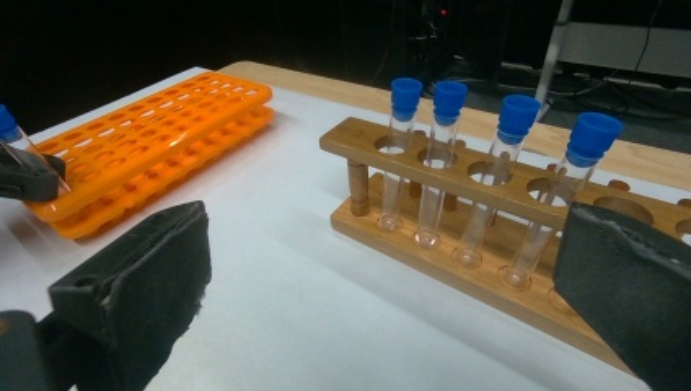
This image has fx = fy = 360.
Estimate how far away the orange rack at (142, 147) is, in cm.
32.1
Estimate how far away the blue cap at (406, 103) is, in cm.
20.7
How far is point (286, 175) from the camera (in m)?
0.348
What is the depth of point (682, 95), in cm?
160.4
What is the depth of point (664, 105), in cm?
156.7
